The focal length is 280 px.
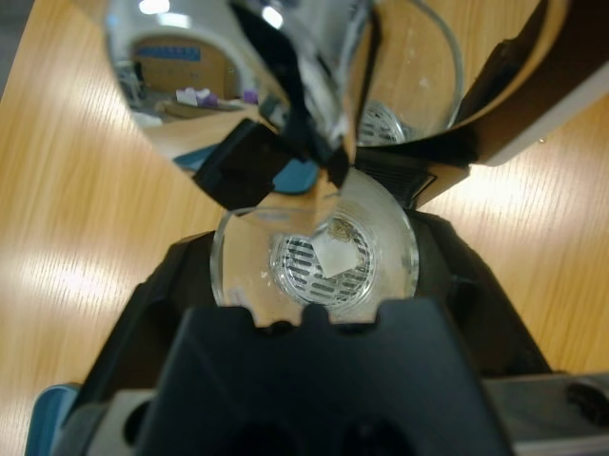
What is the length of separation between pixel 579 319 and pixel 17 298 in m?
0.448

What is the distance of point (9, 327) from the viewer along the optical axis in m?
0.253

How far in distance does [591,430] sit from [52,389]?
0.331 m

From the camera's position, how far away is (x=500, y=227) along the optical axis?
0.187 meters

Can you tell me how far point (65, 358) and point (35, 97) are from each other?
24.6 cm

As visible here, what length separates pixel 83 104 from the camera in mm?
249

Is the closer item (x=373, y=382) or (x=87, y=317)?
(x=373, y=382)

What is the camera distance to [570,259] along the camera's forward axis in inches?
7.05

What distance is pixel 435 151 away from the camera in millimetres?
75

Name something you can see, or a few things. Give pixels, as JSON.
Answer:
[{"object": "slotted drip grate", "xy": [299, 264]}]

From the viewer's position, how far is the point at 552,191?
0.183 meters

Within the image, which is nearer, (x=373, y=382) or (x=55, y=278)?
(x=373, y=382)

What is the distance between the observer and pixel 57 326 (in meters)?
0.243

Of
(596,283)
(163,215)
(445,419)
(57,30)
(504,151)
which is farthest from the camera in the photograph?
(57,30)

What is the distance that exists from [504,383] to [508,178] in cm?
18.4

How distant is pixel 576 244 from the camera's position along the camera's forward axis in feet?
0.587

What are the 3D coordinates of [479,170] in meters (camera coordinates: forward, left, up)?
(0.191, -0.114, 0.051)

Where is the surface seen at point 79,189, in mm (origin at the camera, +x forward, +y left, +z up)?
(245, 203, 50)
